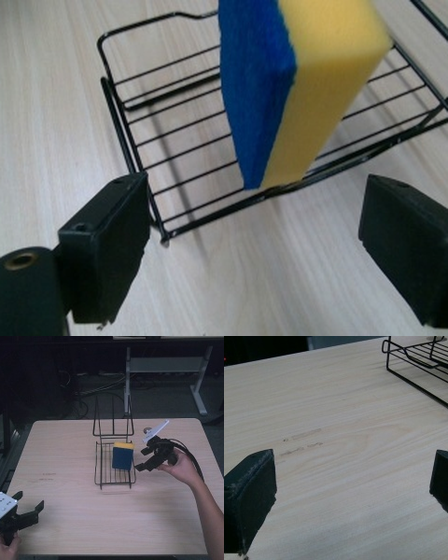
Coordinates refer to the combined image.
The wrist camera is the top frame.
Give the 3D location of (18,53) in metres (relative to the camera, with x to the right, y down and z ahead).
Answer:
(-0.188, -0.105, 0.278)

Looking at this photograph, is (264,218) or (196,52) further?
(196,52)

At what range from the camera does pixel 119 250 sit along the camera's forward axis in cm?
7.7

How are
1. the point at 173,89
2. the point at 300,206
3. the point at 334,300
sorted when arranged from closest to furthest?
the point at 334,300
the point at 300,206
the point at 173,89

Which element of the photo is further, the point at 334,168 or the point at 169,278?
the point at 334,168

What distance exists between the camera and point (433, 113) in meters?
0.205

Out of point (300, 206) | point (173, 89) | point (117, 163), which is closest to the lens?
point (300, 206)

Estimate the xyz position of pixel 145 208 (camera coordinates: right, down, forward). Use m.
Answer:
(-0.025, 0.012, 0.095)

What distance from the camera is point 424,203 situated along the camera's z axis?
3.02 inches

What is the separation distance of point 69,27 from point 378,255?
318 mm

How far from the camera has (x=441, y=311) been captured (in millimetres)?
68

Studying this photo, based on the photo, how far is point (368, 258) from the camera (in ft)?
0.623

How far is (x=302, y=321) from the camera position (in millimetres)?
179

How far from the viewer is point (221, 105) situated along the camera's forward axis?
0.790 feet

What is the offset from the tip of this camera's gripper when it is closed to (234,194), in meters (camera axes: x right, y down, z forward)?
(-0.002, 0.012, 0.100)

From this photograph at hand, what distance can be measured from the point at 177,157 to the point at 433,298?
7.13 inches

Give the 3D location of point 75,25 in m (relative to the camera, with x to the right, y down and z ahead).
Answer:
(-0.142, -0.135, 0.287)

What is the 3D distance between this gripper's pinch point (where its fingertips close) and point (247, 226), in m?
0.096

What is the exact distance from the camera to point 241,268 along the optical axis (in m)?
0.193

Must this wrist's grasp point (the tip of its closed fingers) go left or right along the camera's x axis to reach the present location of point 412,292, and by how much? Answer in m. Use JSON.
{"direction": "right", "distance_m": 0.038}

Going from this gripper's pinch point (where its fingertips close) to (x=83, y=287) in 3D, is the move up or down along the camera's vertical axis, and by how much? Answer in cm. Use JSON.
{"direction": "down", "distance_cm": 2.0}

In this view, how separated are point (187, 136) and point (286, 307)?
136mm

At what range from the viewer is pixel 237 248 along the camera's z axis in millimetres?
198

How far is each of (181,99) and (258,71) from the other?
0.157m

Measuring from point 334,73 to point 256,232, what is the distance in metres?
0.134

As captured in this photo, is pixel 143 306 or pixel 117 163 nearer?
pixel 143 306
